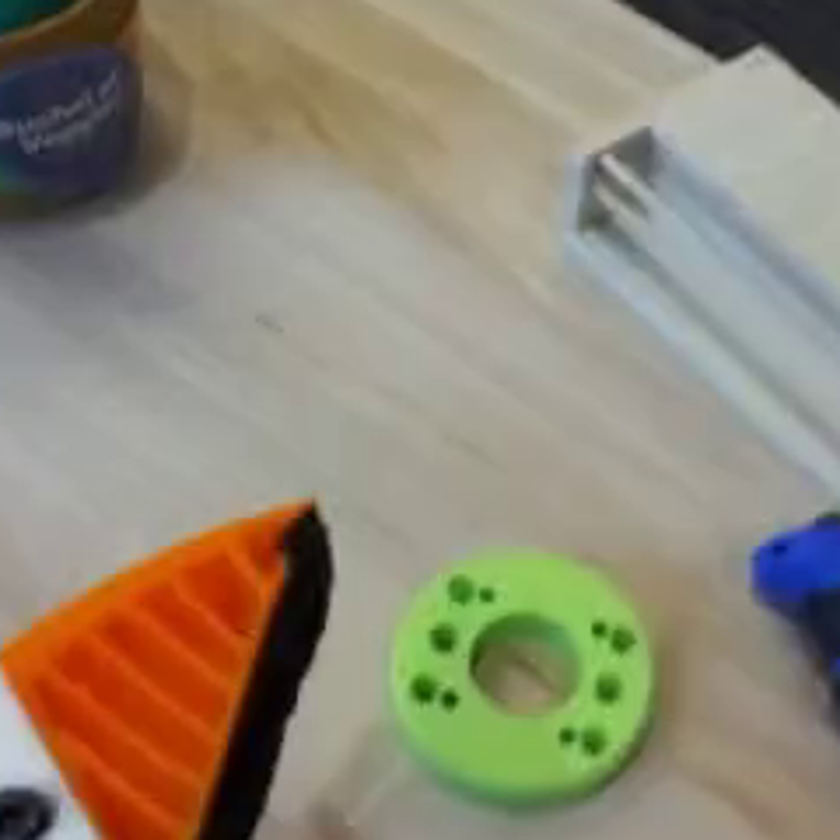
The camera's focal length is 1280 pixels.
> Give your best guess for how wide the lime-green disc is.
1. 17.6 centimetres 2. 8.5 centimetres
2
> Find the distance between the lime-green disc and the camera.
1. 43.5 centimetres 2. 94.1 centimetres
1
